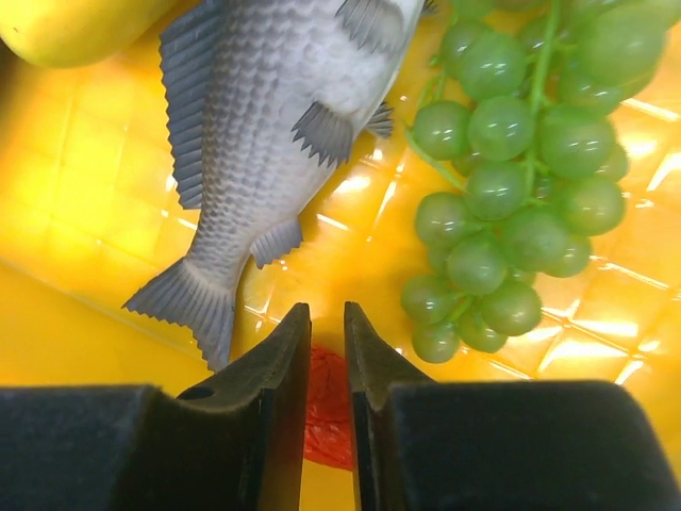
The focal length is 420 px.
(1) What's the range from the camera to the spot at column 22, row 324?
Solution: 17 cm.
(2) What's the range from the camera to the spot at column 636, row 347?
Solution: 15 cm.
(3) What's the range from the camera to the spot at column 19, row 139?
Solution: 18 cm.
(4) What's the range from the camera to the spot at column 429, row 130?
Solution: 13 cm.
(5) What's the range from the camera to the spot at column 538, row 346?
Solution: 16 cm.
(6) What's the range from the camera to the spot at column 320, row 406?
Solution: 15 cm.
